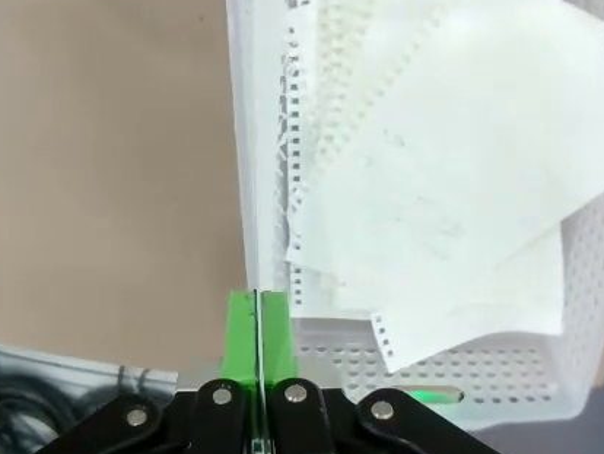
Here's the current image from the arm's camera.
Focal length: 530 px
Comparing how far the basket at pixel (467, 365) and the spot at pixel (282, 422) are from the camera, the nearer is the spot at pixel (282, 422).
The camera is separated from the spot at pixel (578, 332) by 302 mm.
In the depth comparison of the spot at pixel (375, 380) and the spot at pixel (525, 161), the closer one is the spot at pixel (525, 161).
